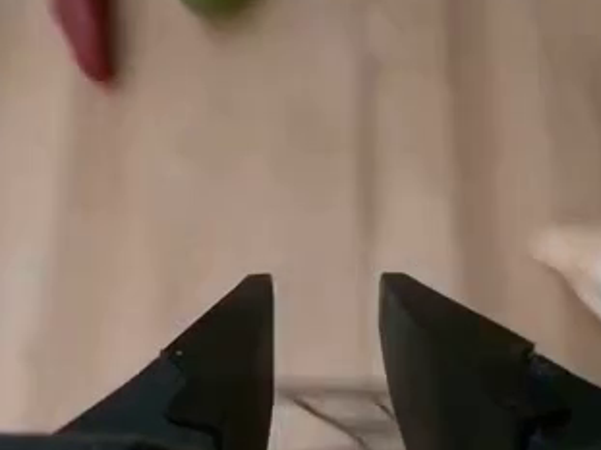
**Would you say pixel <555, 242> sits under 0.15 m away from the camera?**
No.

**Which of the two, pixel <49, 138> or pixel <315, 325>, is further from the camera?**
Pixel <49, 138>.

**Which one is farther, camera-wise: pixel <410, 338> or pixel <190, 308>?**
Pixel <190, 308>.

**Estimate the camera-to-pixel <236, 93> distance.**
0.369 m.

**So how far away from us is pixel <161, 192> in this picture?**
0.364 m.

